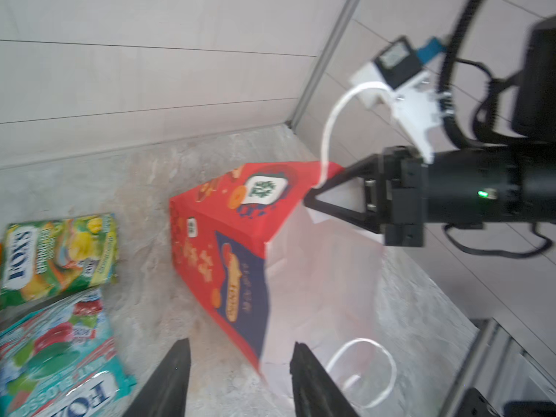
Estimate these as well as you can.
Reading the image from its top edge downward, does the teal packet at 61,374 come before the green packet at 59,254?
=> no
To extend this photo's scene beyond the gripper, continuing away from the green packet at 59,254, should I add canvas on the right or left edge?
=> right
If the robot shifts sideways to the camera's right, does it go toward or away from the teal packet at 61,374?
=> away from
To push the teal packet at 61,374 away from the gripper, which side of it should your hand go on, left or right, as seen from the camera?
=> right
